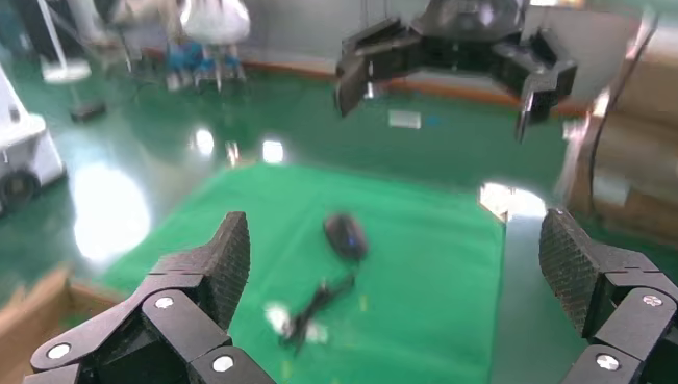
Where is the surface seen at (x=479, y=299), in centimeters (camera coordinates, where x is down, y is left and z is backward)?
(13.8, -18.1, -56.8)

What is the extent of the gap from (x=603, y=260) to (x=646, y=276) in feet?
0.035

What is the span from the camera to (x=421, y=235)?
657mm

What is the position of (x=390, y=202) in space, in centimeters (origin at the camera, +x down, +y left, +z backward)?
(1.7, -8.2, -71.3)

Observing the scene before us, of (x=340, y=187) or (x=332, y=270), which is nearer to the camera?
(x=332, y=270)

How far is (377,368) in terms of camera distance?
50.0 centimetres

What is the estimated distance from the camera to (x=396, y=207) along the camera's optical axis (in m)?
0.705

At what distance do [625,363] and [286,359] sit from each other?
475 millimetres

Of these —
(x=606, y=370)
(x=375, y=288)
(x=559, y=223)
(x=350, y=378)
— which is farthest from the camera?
(x=375, y=288)

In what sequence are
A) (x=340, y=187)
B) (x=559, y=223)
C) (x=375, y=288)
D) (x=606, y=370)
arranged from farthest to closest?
(x=340, y=187) → (x=375, y=288) → (x=559, y=223) → (x=606, y=370)

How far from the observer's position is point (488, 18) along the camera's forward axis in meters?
0.312

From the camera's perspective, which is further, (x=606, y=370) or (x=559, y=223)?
(x=559, y=223)

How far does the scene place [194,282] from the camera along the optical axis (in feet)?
0.379

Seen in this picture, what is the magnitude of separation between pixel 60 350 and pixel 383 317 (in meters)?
0.485

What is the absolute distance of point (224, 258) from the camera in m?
0.133

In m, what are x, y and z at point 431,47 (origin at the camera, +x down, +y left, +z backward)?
(-0.108, -0.070, -0.337)

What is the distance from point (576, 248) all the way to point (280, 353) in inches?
17.64

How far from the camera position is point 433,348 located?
0.517 metres

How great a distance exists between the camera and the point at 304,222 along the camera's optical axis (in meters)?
0.683

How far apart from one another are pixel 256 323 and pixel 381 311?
5.99 inches

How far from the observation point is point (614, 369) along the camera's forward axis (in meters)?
0.077

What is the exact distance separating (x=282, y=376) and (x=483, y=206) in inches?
15.72

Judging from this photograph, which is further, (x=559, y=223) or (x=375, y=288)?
(x=375, y=288)
